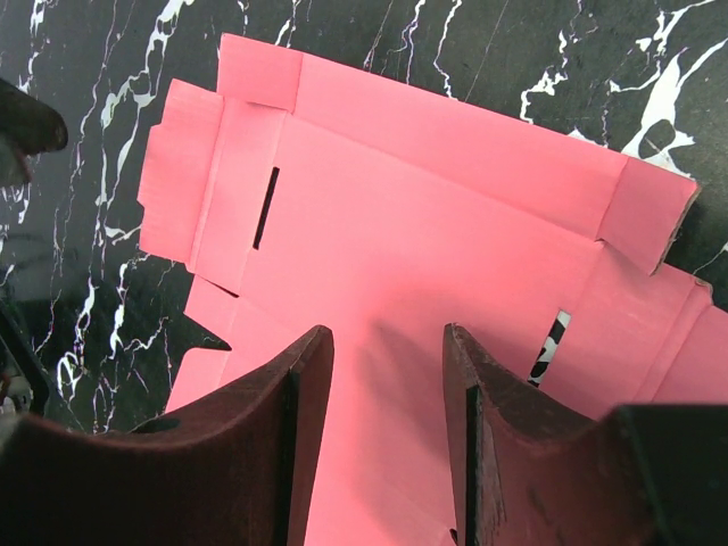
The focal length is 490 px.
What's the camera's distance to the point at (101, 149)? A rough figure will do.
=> Close to 28 cm.
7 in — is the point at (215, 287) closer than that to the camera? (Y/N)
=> N
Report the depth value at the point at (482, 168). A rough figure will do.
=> It's 14 cm away.
